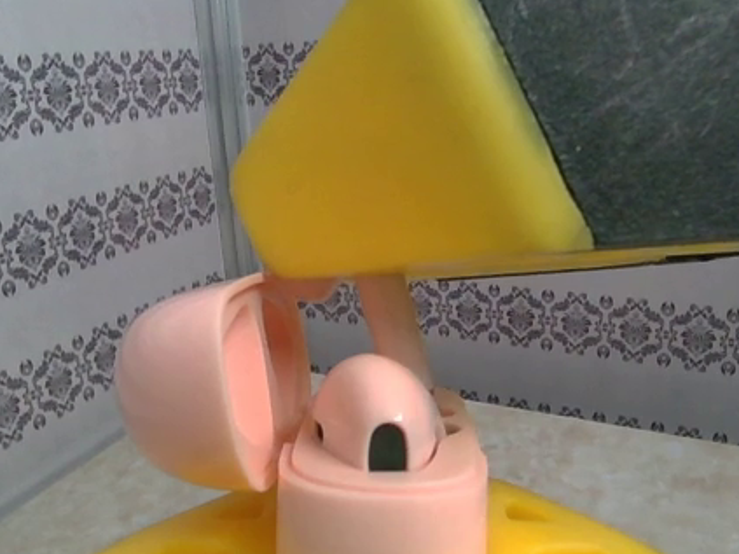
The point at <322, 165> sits 7.4 centimetres from the camera.
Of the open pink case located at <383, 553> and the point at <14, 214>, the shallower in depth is the open pink case located at <383, 553>.
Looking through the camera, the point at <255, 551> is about 7.1 centimetres away.
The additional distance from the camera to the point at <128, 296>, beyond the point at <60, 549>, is 19.7 centimetres.
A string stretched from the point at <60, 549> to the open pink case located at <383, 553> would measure 57.0 centimetres.
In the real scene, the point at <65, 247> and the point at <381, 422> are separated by 66.2 centimetres, point to point.
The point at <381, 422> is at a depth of 6.5 centimetres.
